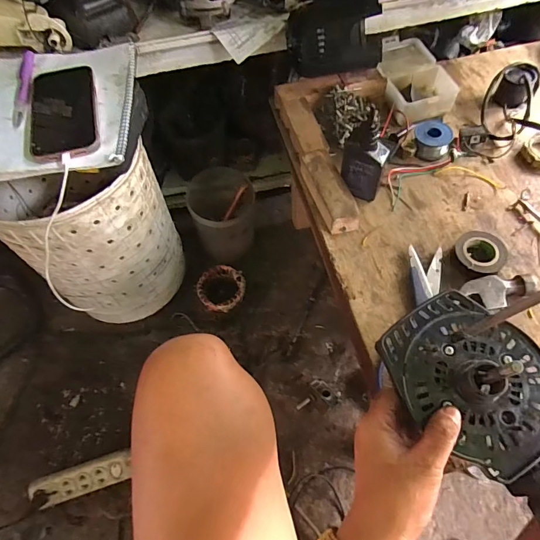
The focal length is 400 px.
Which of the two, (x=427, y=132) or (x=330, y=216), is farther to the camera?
(x=427, y=132)

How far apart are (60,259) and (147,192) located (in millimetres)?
161

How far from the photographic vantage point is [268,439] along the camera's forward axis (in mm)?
415

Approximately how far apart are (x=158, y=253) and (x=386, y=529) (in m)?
0.56

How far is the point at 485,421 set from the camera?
304 millimetres

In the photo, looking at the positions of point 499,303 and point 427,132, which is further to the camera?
point 427,132

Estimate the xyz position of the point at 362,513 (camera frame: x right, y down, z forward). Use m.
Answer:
(0.064, 0.170, 0.277)

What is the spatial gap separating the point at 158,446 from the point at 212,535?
0.09m

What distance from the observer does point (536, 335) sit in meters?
0.45

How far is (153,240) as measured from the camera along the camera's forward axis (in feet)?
2.22

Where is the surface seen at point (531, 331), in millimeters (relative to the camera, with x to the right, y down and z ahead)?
(301, 71, 458)

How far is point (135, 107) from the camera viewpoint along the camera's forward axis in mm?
542

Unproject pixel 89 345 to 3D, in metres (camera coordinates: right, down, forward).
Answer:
(-0.373, 0.155, 0.819)

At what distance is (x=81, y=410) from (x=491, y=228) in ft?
2.52

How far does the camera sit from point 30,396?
2.505ft

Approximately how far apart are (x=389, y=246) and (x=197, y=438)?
0.33 m

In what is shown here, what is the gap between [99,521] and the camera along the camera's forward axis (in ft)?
2.16

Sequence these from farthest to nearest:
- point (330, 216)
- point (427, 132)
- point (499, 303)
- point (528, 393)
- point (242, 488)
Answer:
point (427, 132) > point (330, 216) > point (499, 303) > point (242, 488) > point (528, 393)

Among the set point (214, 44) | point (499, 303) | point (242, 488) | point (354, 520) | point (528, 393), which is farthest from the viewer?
point (214, 44)

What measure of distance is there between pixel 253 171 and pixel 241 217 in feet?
0.57

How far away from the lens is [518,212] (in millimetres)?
539

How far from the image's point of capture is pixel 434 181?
57.3cm
